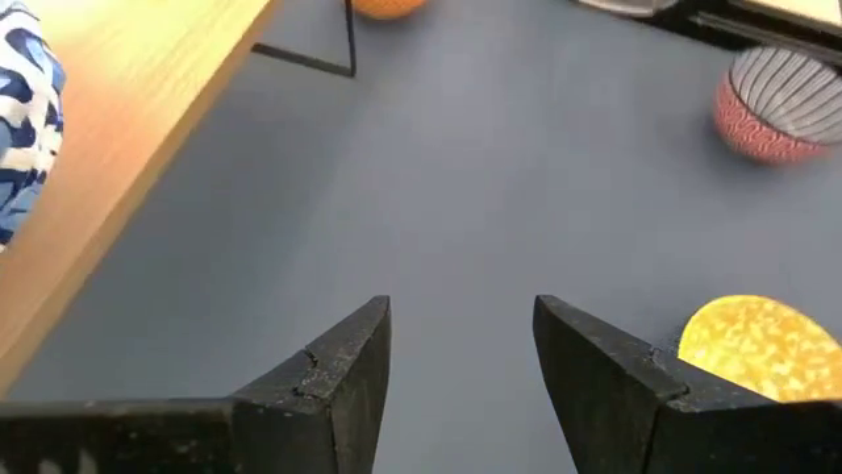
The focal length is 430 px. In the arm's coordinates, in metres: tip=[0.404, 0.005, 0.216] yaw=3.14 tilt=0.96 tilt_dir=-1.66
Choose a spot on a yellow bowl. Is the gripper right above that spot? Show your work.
Yellow bowl: pixel (750, 341)
Spot straight below the gripper: (402, 451)
Error right in the picture ≈ 0.236 m
Error up in the picture ≈ 0.061 m
Picture right, in the arm's axes = (cos(yaw), sin(yaw)) = (cos(3.14), sin(3.14)) = (-1.000, 0.002)
Picture up, in the arm's axes = (-sin(yaw), cos(yaw)) = (-0.002, -1.000)
Move = error right × picture right + error up × picture up = 0.236 × (-1.000, 0.002) + 0.061 × (-0.002, -1.000) = (-0.236, -0.061) m
New position = tip + move = (0.404, 0.005) + (-0.236, -0.061) = (0.168, -0.056) m
Length of the move = √((-0.236)² + (-0.061)²) = 0.244 m
Lined up (within 0.02 m)? 0.244 ≥ 0.02, so no
